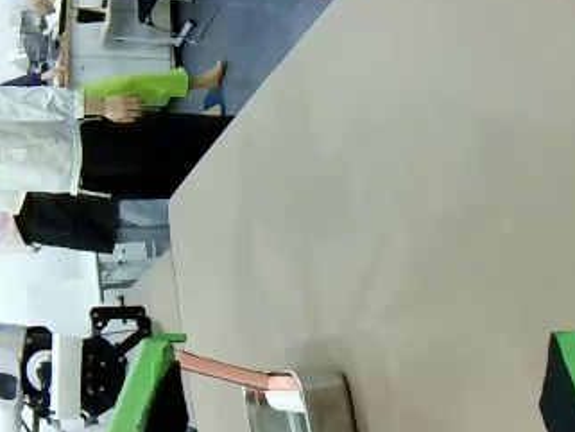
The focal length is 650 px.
Query: does the spot at pixel (484, 260) exceed 200 millimetres in distance from the camera
Return a boolean.
Result: True
Query: does the spot at pixel (574, 58) exceed 500 millimetres in distance from the camera
Return a boolean.
Result: False
Query: does the spot at pixel (219, 83) exceed 2000 millimetres in distance from the camera
Return a boolean.
Result: True
Query: does the spot at pixel (368, 244) exceed 300 millimetres in distance from the camera
Return a boolean.
Result: True
Query: does the spot at pixel (335, 352) exceed 1400 millimetres in distance from the camera
Return a boolean.
Result: False
